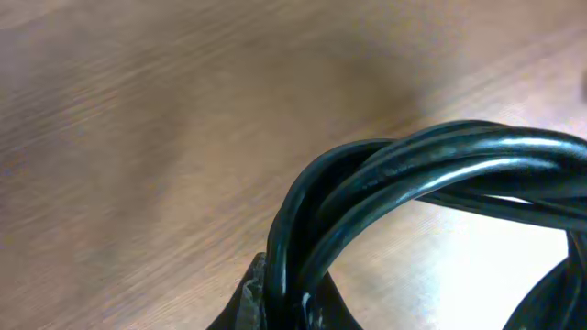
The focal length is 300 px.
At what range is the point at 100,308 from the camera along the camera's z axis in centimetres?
25.4

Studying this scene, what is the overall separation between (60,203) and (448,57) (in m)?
0.39

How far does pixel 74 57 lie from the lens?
10.41 inches

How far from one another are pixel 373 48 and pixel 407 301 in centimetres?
25.0

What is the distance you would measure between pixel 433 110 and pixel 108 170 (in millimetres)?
313

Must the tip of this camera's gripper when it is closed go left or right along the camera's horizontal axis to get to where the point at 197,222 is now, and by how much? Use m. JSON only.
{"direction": "left", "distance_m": 0.086}

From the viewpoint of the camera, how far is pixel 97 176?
260 mm

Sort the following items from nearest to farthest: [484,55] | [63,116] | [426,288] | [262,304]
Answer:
[262,304], [63,116], [426,288], [484,55]

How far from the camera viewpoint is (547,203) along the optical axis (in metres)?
0.09

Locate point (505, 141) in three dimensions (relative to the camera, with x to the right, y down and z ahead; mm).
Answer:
(55, -6, 76)

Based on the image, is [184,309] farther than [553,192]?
Yes

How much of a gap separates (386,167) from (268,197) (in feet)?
0.67

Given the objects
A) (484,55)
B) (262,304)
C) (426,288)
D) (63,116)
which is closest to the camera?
(262,304)

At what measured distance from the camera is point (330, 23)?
29.4cm

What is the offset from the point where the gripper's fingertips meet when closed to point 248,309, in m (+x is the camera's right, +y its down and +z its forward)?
(-0.009, -0.004, -0.034)

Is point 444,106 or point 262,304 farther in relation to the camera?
point 444,106

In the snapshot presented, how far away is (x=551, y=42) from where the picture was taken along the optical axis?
32.1 centimetres

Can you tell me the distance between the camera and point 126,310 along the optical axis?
0.839 ft

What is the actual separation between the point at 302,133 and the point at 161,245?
0.16m

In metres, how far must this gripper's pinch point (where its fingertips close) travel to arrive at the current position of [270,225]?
0.18

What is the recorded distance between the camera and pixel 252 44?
284 mm

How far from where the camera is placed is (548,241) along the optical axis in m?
0.30

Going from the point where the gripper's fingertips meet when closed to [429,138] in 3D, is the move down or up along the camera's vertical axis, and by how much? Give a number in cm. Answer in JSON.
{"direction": "up", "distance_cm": 4.1}

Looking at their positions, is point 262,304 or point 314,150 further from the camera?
point 314,150

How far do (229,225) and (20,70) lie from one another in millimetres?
229

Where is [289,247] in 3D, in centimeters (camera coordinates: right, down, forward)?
(-0.1, 2.2, 8.0)

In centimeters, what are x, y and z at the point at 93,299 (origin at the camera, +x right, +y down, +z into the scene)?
(-17.3, 11.5, 25.3)
